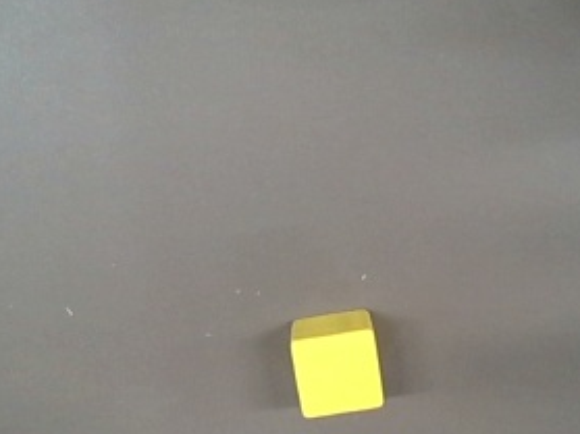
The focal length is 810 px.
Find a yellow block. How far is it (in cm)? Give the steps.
Position in the image: (335, 362)
Edges: (328, 314), (343, 412)
Span in the image = sqrt((343 - 328)**2 + (412 - 314)**2) = 99 px
True span ~ 6.2 cm
Distance = focal length * true span / span in the image = 810 * 6.2 / 99 = 50.7 cm
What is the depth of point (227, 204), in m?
0.501
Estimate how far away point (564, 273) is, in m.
0.501
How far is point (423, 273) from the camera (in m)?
0.505
